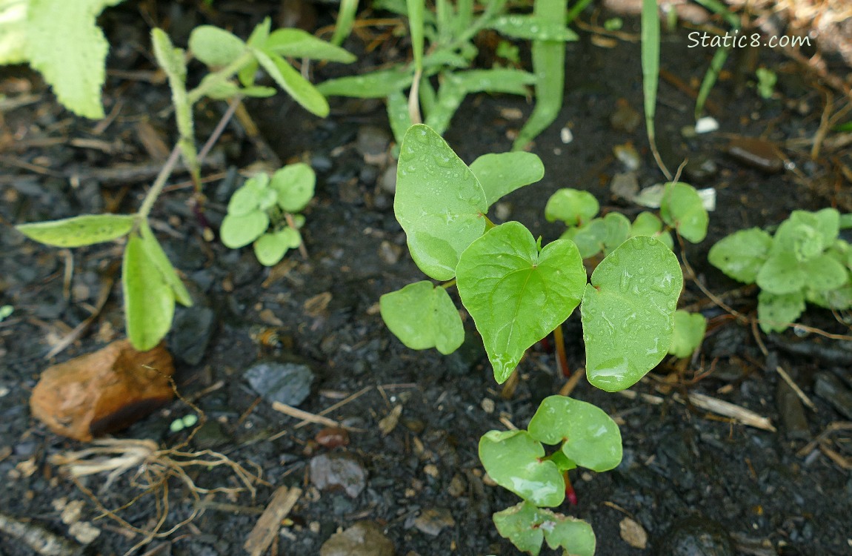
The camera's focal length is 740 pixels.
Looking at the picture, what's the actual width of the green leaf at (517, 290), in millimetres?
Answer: 35 millimetres, roughly.
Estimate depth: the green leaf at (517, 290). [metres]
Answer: It's about 0.179 metres away.
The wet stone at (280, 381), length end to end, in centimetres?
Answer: About 2.3 centimetres.
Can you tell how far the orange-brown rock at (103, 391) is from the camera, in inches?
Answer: About 9.3 inches.
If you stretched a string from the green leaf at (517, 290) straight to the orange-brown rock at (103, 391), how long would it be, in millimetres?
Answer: Around 142 millimetres.
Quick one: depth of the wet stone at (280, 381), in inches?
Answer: The camera is 9.7 inches from the wet stone at (280, 381).
